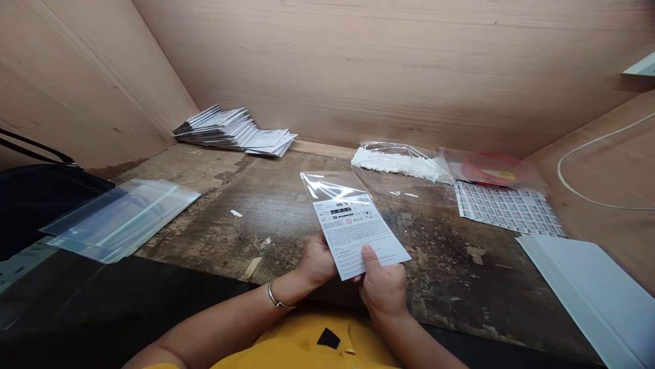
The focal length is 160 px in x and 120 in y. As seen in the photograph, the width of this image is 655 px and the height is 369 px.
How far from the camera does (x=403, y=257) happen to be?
24.6 centimetres

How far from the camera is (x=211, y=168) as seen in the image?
497mm

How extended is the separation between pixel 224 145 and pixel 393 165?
57.5 cm

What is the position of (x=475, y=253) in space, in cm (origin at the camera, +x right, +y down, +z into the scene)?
(34.0, 19.9, 35.4)

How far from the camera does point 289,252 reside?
327 millimetres

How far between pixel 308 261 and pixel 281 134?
0.530m

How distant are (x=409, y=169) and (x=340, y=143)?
268mm

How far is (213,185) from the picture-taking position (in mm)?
451

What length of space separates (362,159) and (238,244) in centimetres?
46.7

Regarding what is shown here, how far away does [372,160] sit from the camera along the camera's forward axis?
54.2cm

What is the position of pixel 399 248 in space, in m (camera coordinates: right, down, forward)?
(0.125, 0.134, 0.256)

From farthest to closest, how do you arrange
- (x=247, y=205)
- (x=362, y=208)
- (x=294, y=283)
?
(x=247, y=205), (x=362, y=208), (x=294, y=283)

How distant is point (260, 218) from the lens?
38.2 cm

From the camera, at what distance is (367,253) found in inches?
9.77

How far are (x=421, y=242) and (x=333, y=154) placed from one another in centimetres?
42.8

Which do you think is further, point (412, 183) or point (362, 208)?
point (412, 183)

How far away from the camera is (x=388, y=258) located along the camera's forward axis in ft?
0.818

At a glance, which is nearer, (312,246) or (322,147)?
(312,246)

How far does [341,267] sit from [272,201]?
0.262m

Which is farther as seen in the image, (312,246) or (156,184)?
(156,184)

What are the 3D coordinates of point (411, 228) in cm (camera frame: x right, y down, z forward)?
(21.7, 13.7, 38.6)

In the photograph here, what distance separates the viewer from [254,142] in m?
0.552

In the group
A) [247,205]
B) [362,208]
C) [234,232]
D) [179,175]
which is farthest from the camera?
[179,175]
